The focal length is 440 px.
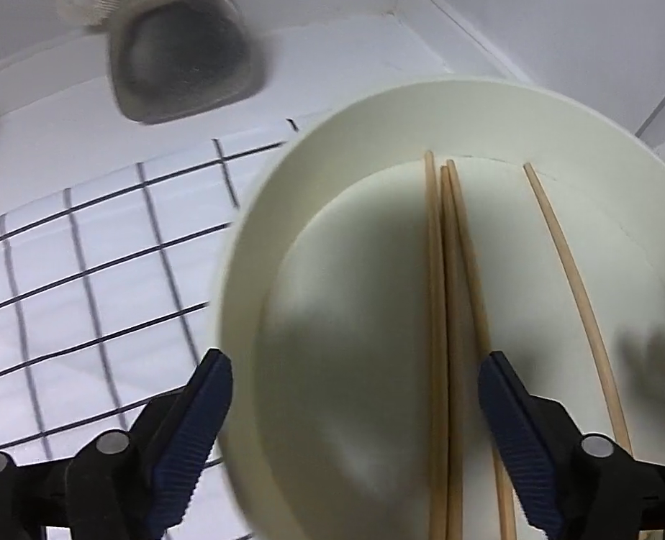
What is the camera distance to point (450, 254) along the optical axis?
22.6 centimetres

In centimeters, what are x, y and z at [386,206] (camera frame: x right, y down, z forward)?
(3.0, -3.4, 23.8)

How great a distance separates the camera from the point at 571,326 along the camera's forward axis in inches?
8.59

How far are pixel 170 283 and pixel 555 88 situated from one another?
0.288 metres

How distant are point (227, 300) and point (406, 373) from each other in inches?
3.68

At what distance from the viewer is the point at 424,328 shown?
209 millimetres

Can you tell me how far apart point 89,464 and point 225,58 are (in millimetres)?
255

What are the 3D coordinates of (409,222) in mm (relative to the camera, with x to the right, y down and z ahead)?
(42, -26, 235)

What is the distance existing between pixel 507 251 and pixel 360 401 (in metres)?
0.118

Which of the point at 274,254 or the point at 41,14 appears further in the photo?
the point at 41,14

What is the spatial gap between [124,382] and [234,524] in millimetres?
88

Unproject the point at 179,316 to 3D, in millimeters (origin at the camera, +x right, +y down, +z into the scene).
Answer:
(-80, 25, 221)

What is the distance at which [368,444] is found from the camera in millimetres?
183

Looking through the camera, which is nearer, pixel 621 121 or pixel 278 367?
pixel 278 367

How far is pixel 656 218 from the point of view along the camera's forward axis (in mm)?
230

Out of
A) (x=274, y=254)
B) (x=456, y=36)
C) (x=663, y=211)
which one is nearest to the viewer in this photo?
(x=274, y=254)

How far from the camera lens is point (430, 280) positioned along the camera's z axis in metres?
0.219

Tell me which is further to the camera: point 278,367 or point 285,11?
point 285,11

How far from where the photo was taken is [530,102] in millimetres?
227

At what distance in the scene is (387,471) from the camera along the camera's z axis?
178 millimetres

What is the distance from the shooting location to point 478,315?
0.213m

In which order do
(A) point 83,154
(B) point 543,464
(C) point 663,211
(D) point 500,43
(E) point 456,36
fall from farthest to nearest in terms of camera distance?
1. (E) point 456,36
2. (D) point 500,43
3. (A) point 83,154
4. (C) point 663,211
5. (B) point 543,464

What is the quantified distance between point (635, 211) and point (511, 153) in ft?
0.316
